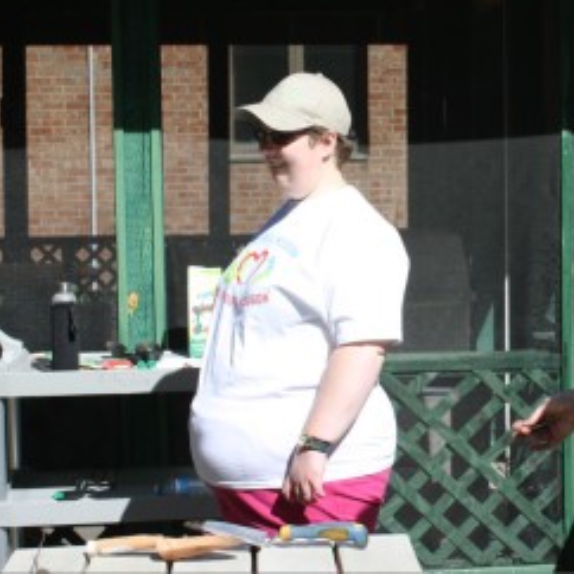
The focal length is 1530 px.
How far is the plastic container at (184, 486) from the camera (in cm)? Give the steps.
Endpoints: (154, 487), (207, 487)
Physical size ≈ 18.3 cm
Size in the image = 207 - 154 = 53 px
Distance = focal length · physical size / size in the image = 1530 · 18.3 / 53 = 528.3 cm
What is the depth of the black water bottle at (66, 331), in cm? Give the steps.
Endpoints: (63, 281), (65, 370)
Physical size ≈ 30.3 cm
Size in the image = √((65 - 63)² + (370 - 281)²) = 89 px
Distance = focal length · physical size / size in the image = 1530 · 30.3 / 89 = 520.9 cm
